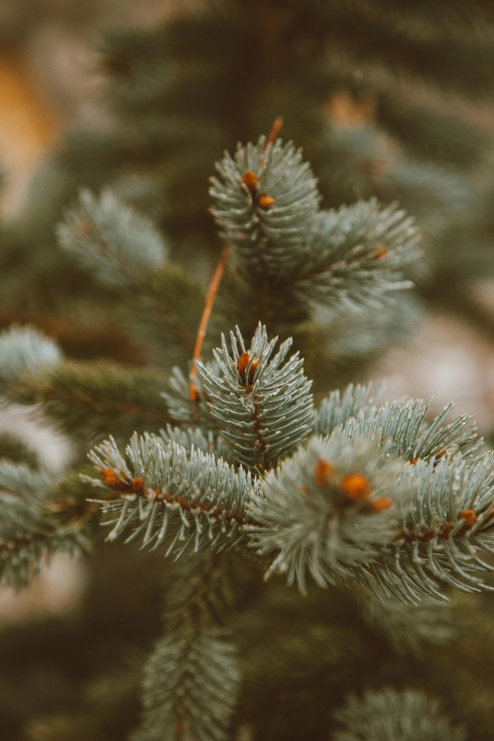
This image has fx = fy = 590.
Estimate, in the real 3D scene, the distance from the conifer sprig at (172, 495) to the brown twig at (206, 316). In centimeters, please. 12.4
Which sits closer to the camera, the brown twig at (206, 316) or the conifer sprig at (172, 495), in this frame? conifer sprig
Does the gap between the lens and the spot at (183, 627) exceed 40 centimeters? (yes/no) no
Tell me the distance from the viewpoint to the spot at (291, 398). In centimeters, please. 22.9
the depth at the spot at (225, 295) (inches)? 12.9
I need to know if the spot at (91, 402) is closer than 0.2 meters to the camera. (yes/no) no
